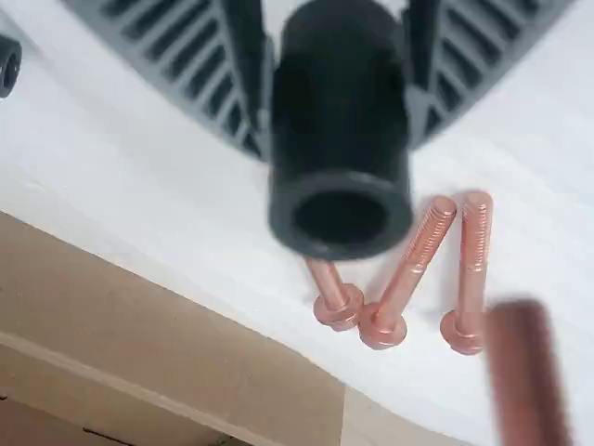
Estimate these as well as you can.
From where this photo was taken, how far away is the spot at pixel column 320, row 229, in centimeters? Maybe 11.6 centimeters.
